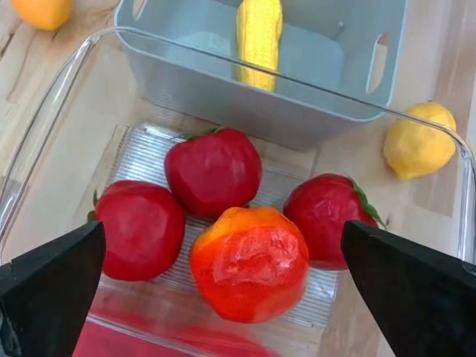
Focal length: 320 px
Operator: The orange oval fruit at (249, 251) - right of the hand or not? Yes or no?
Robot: Yes
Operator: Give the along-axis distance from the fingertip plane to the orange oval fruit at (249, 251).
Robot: 6.3 centimetres
